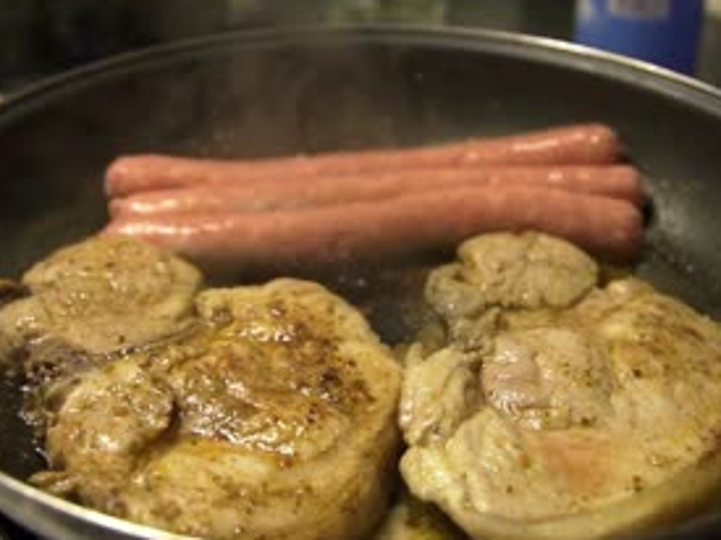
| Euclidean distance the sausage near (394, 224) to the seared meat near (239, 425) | 0.115 m |
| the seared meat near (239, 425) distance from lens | 0.463 m |
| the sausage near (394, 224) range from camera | 0.551 m |
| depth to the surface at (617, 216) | 0.556 m |
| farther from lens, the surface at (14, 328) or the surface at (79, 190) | The surface at (79, 190) |
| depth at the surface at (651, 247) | 0.573 m |
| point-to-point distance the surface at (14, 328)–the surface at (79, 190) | 0.095 m |
